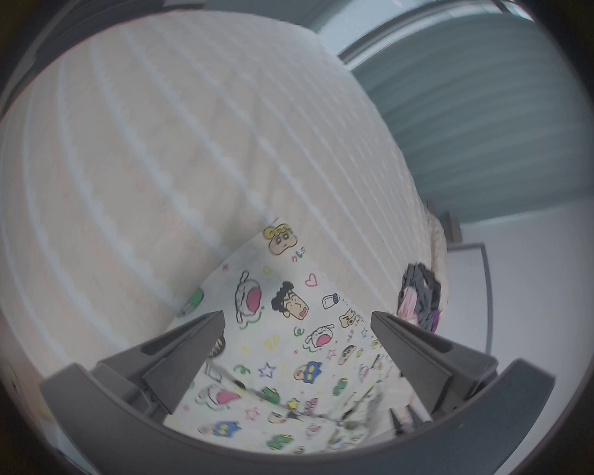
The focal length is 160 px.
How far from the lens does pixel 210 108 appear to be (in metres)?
0.184

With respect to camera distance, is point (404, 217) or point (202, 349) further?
point (404, 217)

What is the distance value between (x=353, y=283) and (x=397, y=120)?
1335 millimetres

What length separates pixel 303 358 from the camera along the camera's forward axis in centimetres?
22.0

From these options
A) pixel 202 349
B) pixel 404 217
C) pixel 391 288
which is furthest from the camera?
pixel 404 217

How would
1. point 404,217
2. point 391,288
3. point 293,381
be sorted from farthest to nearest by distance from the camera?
point 404,217 → point 391,288 → point 293,381

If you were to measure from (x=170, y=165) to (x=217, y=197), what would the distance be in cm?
7.0

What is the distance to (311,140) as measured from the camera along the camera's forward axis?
0.306 m

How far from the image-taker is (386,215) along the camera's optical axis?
485 mm

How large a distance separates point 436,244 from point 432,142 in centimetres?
80.2

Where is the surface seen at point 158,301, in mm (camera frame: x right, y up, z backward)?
(-140, -65, -126)

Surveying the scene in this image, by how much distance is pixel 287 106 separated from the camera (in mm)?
283

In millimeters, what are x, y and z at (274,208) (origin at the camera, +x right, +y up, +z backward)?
(-31, 42, -229)

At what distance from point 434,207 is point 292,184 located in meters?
1.753

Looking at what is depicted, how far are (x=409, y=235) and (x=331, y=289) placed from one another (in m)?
0.569

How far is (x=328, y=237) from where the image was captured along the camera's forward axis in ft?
0.958

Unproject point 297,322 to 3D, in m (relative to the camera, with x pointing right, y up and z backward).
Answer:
(0.002, -0.126, -0.224)

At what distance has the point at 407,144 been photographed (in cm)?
102.9

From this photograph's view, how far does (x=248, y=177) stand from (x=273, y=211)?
0.194 ft

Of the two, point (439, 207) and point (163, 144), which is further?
point (439, 207)

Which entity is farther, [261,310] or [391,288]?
[391,288]

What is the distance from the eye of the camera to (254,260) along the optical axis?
20.1cm

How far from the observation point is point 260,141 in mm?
228
